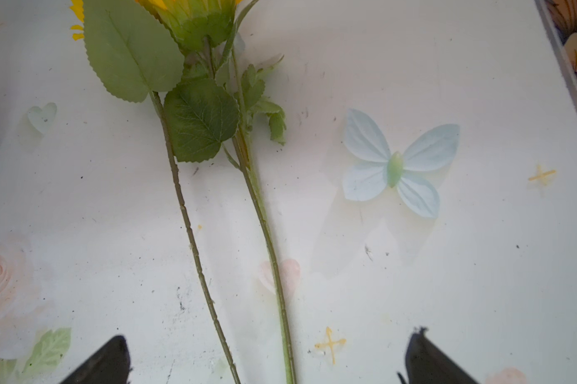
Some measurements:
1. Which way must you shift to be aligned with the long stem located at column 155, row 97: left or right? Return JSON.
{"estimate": "left"}
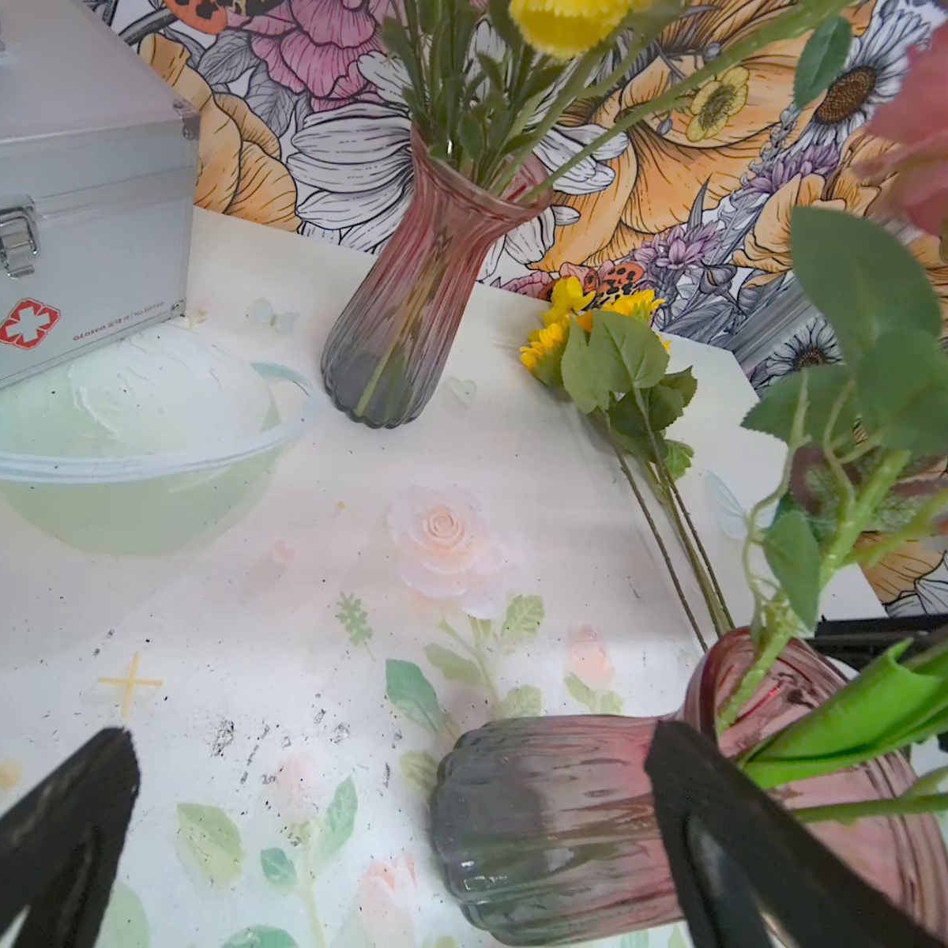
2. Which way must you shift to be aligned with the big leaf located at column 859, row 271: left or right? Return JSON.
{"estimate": "right"}
